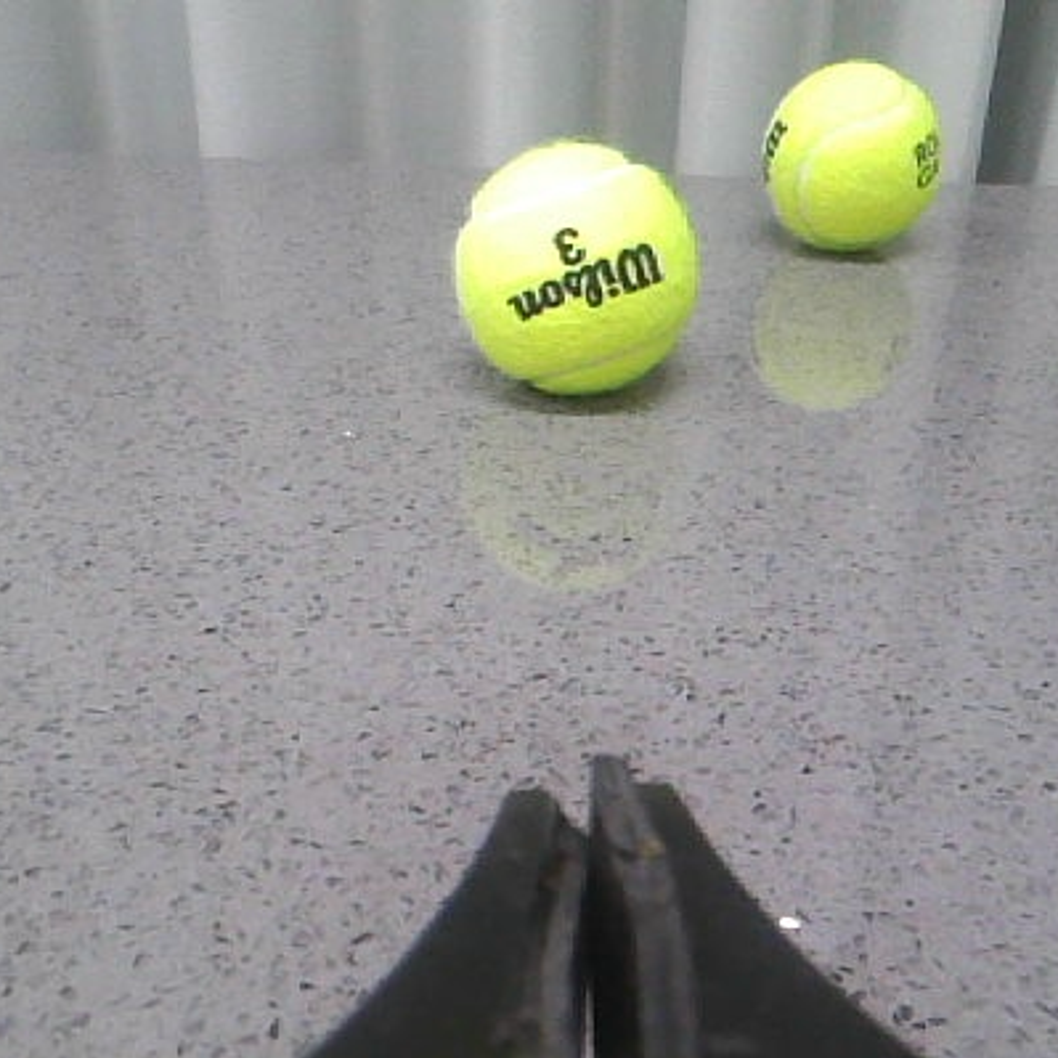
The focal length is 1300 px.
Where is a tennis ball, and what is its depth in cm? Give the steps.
Pixel: (576, 245)
Opposite edges: (521, 377), (630, 159)
Apparent span = √((630 − 521)² + (377 − 159)²) = 244 px
Actual span ≈ 6.6 cm
Distance from the camera = focal length × actual span / apparent span = 1300 × 6.6 / 244 = 35.2 cm
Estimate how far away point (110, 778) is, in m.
0.222
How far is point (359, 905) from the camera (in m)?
0.197
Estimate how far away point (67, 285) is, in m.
0.460
